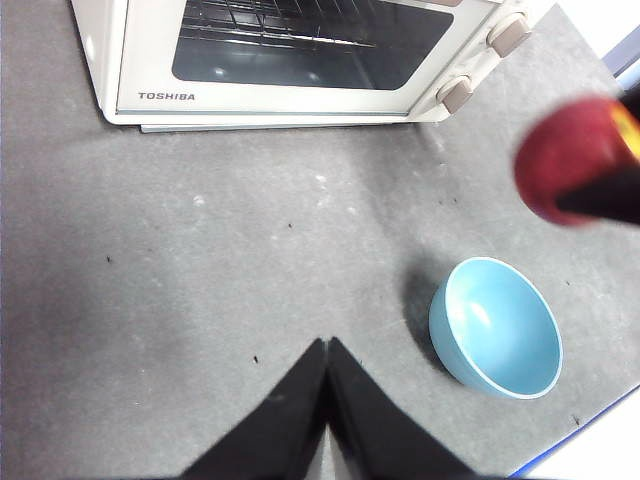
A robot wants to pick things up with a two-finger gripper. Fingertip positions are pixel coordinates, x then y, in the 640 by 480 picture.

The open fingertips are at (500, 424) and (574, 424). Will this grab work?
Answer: No

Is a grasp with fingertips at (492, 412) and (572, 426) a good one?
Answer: No

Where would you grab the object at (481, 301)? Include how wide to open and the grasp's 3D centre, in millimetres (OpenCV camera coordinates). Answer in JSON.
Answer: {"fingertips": [[405, 309], [453, 315]], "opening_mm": 50, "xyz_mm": [87, 61, 385]}

